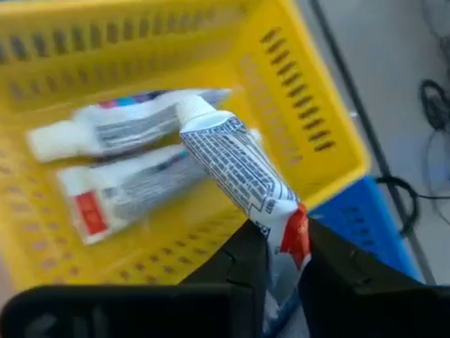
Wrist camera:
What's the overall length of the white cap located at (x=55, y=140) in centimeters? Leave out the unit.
2.5

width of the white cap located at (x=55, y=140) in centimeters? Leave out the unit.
1.6

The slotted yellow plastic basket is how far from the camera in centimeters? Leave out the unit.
12.5

